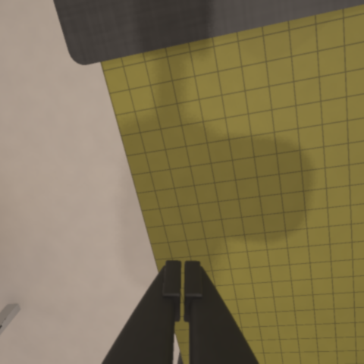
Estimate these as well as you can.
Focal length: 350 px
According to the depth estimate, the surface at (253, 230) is twenty-two centimetres from the camera.
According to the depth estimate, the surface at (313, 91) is eighteen centimetres from the camera.
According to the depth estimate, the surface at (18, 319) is one hundred fifty-three centimetres from the camera.
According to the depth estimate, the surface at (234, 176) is twenty-one centimetres from the camera.
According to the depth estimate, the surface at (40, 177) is one hundred twenty-four centimetres from the camera.
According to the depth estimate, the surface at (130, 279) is one hundred thirty-five centimetres from the camera.
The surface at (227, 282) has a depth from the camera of twenty-four centimetres.
